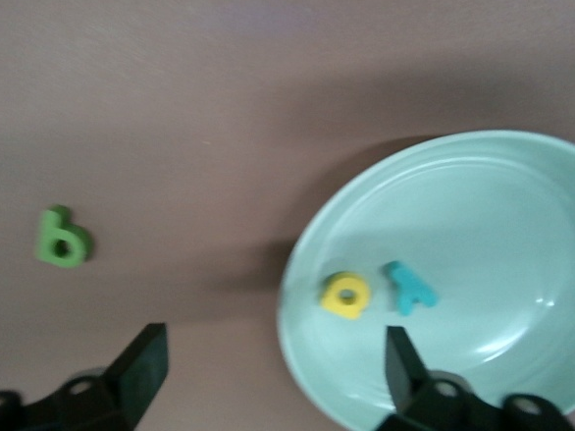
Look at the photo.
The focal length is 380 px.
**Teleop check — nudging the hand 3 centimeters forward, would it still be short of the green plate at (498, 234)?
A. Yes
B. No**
A. Yes

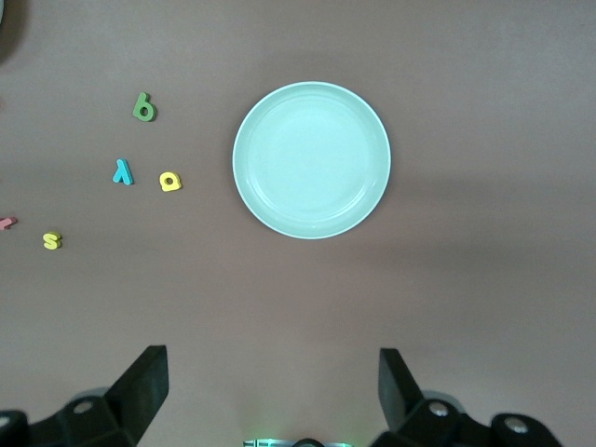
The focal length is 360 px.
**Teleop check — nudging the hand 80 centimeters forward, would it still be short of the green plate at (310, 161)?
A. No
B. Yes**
A. No

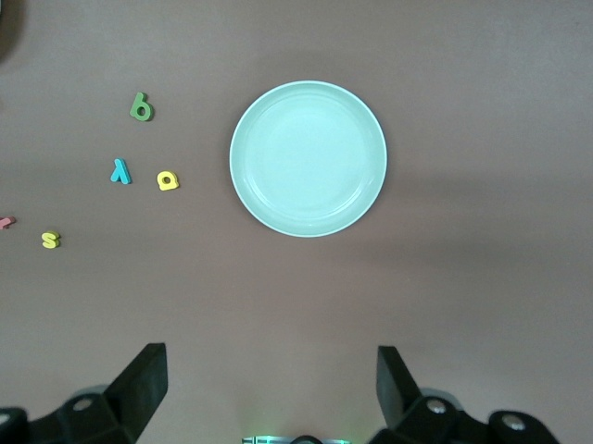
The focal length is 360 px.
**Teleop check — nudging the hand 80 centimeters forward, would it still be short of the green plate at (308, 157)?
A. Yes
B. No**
B. No

